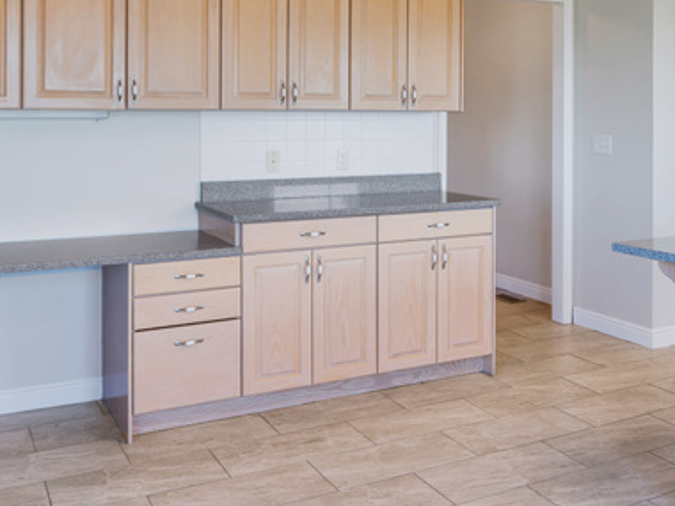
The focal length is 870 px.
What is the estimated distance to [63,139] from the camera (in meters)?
4.05

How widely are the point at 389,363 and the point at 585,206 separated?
1751 mm

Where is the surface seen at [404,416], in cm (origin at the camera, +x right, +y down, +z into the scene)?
(31, 71, 390)

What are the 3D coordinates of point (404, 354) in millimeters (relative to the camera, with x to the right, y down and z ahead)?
(337, 474, 4227)

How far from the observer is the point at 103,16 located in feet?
12.1

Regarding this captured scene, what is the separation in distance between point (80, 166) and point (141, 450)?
1.32m

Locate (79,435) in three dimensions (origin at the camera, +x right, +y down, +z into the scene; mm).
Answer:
(-1043, 735, 3813)

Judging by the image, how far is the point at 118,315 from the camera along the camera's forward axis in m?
3.84

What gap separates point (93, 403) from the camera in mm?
4236

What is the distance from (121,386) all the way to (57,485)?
56 centimetres

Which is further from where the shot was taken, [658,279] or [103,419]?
[658,279]

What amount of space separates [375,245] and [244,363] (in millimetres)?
790

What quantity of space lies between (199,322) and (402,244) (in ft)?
3.31

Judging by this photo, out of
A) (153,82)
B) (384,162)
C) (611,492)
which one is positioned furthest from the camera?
(384,162)

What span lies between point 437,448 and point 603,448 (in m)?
0.65

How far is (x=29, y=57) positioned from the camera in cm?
359

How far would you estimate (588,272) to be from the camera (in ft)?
17.0

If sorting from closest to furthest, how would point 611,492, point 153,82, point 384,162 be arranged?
point 611,492 → point 153,82 → point 384,162

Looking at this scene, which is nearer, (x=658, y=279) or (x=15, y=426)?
(x=15, y=426)

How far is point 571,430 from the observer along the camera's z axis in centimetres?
363

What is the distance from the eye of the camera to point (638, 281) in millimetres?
4799

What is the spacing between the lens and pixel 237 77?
3964mm
